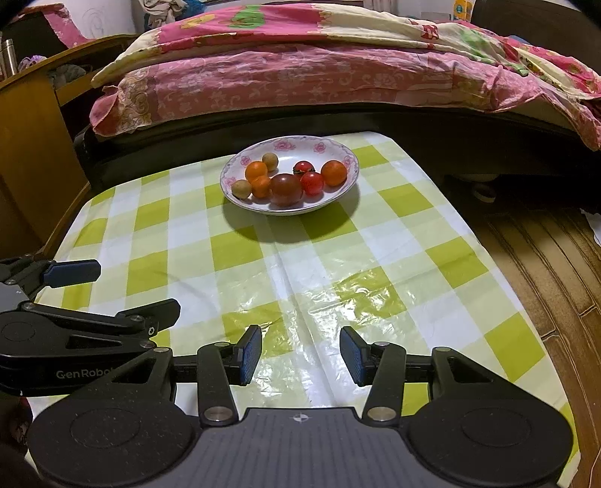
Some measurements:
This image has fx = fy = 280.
straight-line distance the spot at pixel column 142, row 52 to the spot at pixel column 505, row 157 (mm): 812
straight-line distance the spot at pixel column 272, row 263 to the spot at pixel column 391, row 238 (mm): 132
straight-line distance the spot at pixel column 378, row 319 to the spot at pixel column 370, row 402 (mm): 184
